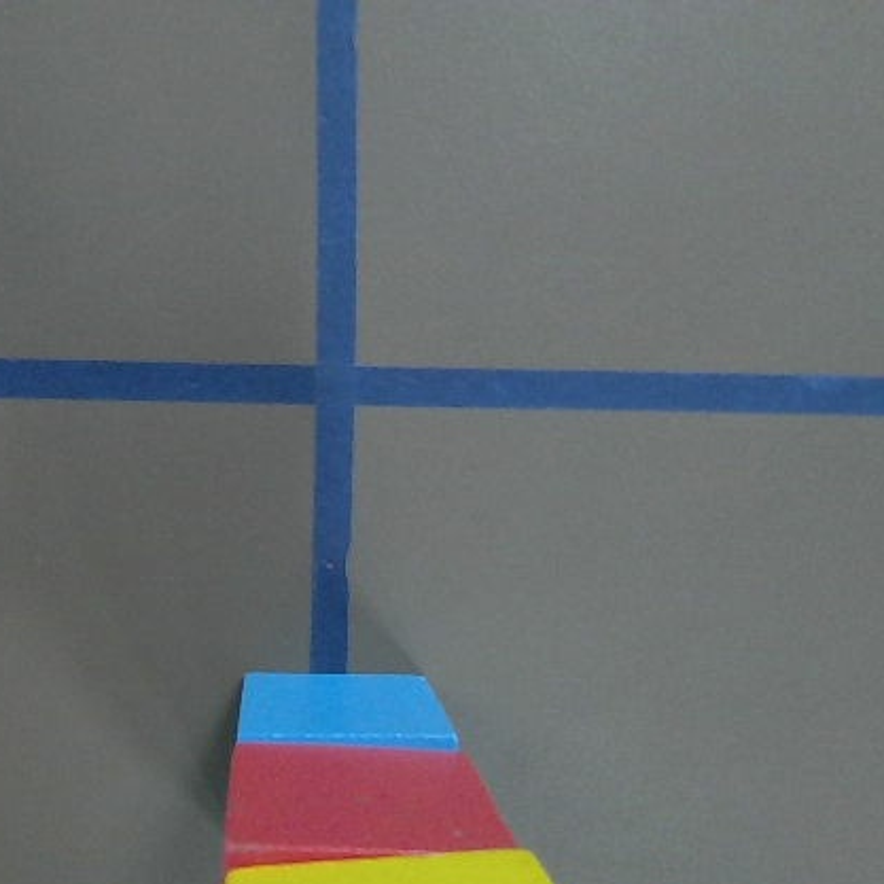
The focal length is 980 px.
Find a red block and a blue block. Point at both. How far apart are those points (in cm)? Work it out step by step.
Red block: at (306, 804), depth: about 18.9 cm
Blue block: at (374, 711), depth: about 23.4 cm
Gap in the image plane: about 1.8 cm
Depth gap = 23.4 - 18.9 = 4.5 cm
Distance = sqrt(gap in the image plane^2 + depth gap^2) = sqrt(1.8^2 + 4.5^2) = 4.8 cm
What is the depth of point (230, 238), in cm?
25.1
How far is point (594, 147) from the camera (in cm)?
25.0
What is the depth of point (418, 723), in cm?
22.5
